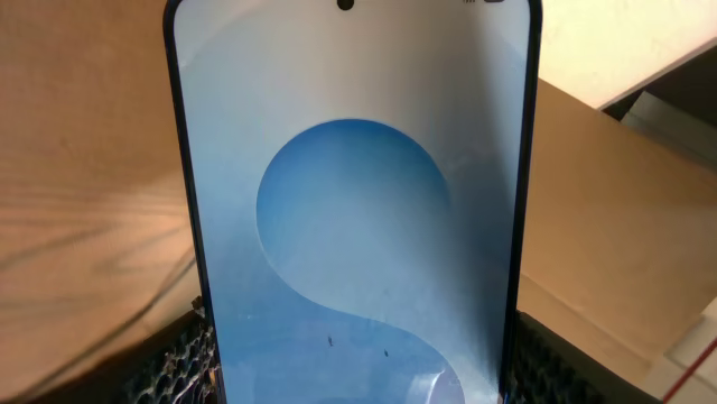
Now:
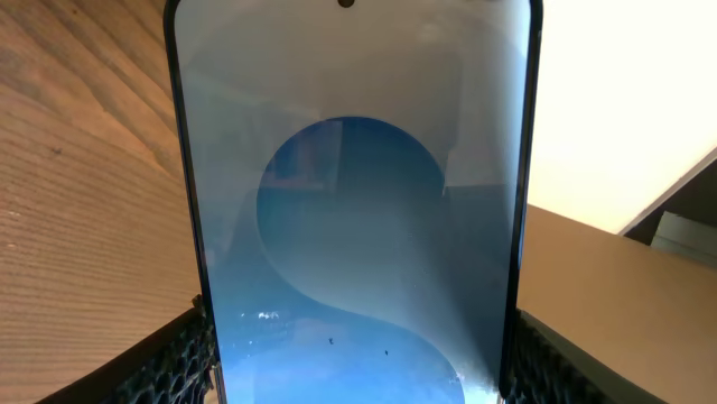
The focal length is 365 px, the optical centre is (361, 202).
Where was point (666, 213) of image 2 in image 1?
[644, 93]
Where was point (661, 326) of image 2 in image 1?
[603, 190]
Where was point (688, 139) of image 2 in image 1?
[696, 22]
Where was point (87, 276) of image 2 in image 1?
[157, 111]
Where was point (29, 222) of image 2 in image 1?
[116, 60]
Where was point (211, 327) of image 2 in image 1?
on the gripper
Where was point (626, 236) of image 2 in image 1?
[604, 111]
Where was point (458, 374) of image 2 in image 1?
moved
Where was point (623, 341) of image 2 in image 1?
[569, 200]
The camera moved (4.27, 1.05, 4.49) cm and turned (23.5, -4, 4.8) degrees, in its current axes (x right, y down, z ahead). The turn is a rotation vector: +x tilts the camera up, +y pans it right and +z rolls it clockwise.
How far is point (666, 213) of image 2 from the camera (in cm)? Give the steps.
Same point in image 1: (644, 93)
Lens distortion: small
With the camera's turn undone = (644, 93) rotated by (-23.5, 4, -4.8) degrees = (667, 220)
Shift in y = 220 − 213 = 7 px, too small to triangulate
Estimated depth ≈ 70.1 cm
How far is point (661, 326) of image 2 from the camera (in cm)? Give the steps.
Same point in image 1: (603, 190)
Lens distortion: small
With the camera's turn undone = (603, 190) rotated by (-23.5, 4, -4.8) degrees = (664, 325)
Shift in x = 664 − 661 = 3 px, too small to triangulate
Estimated depth ≈ 68.8 cm
